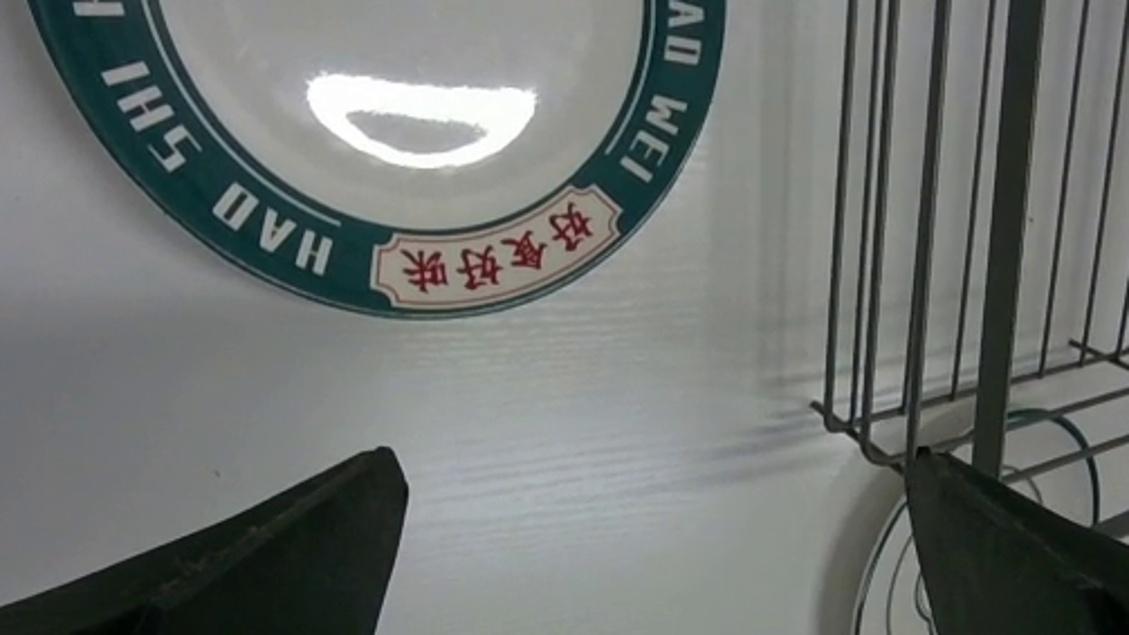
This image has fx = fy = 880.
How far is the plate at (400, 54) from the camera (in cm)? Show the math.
Real size ≈ 17.5 cm
Opposite edges: (57, 67), (717, 67)
Apparent size = 717 − 57 = 660 px
Depth = focal length × real size / apparent size = 880 × 17.5 / 660 = 23.3 cm
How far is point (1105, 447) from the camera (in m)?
0.476
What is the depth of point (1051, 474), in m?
0.466
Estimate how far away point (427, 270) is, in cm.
25.1
